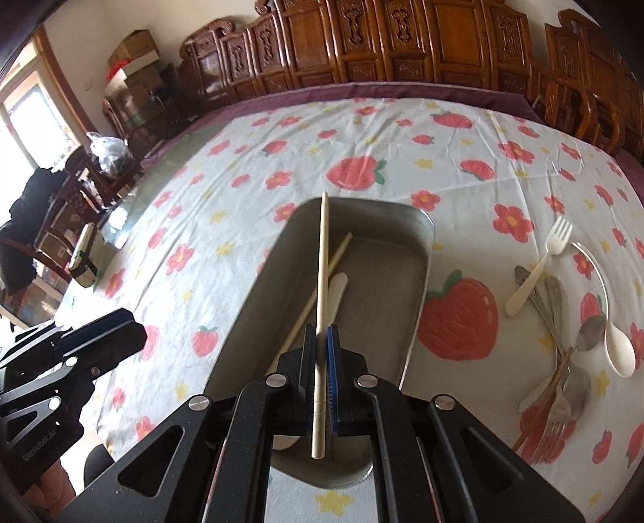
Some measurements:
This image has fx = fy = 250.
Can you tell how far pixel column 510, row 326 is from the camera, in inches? 6.4 inches or so.
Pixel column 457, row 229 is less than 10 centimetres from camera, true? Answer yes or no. no
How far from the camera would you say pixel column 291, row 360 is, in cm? That's 9.5 centimetres.
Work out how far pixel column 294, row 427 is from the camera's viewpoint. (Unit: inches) 2.6 inches.
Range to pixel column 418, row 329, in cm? It's 18.6 centimetres away.
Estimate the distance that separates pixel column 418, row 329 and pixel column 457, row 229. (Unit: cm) ~11.6 centimetres
